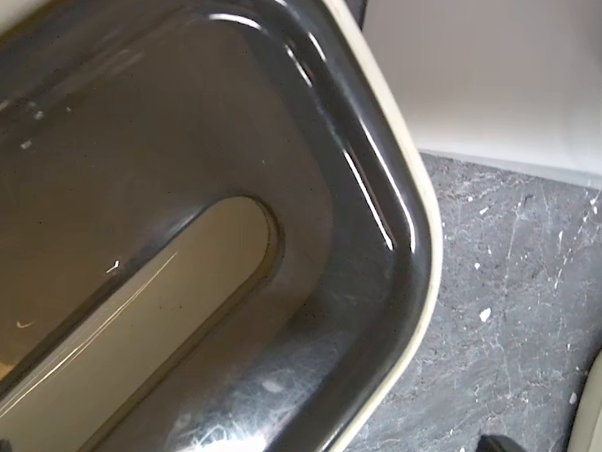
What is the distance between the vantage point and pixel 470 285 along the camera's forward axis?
250 millimetres

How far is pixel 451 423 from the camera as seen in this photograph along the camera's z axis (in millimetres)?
262

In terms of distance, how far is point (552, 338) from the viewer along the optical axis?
0.298m

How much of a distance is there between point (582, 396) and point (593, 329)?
0.040 metres

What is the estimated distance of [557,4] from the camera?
120 millimetres

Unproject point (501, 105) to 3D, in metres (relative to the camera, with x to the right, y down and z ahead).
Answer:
(0.053, -0.031, 0.134)

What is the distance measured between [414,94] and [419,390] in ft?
0.468

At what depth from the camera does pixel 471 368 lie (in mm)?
263

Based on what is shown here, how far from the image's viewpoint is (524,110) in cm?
12.9

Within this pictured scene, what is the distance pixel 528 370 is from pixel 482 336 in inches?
1.97

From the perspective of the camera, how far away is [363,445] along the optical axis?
0.230 m

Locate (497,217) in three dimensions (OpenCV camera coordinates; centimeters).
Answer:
(9.5, -0.5, 25.1)

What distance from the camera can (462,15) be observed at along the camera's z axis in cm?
14.5

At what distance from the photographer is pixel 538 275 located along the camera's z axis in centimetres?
27.8

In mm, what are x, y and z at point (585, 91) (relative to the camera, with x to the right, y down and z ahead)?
(63, -29, 115)
